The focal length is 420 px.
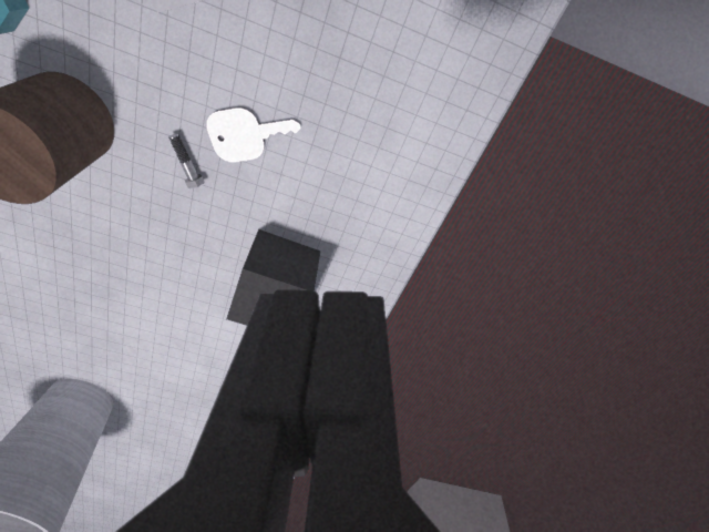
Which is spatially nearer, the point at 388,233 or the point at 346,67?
the point at 346,67

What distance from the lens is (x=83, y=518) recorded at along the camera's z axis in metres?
0.510

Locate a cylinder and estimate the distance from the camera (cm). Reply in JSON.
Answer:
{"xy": [49, 134], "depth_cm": 17.7}

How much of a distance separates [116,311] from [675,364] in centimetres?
143.3

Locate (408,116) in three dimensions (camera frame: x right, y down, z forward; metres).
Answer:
(0.027, -0.076, 0.214)

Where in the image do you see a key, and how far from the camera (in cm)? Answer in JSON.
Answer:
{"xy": [243, 133], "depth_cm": 21.8}

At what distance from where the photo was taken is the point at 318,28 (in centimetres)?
19.2

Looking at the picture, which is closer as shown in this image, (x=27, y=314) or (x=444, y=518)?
(x=27, y=314)

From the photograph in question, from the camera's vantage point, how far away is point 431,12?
18.7 cm

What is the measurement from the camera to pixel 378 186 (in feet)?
0.780

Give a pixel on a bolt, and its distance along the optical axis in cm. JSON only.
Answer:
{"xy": [185, 162], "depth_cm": 22.5}

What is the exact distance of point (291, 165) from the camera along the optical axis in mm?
232

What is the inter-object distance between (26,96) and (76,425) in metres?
0.254

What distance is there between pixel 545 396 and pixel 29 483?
52.42 inches

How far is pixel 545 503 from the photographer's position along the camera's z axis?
171.7 cm

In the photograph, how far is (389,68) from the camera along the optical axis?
20.1cm

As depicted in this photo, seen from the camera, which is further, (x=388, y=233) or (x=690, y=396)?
(x=690, y=396)

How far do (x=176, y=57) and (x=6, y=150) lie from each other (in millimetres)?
84

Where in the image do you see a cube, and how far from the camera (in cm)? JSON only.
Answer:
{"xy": [273, 272], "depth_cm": 23.2}

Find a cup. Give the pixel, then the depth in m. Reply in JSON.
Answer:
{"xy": [50, 456], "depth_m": 0.297}

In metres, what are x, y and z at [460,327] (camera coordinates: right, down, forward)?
(0.287, 0.167, 1.137)

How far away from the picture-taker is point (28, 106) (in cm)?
17.5
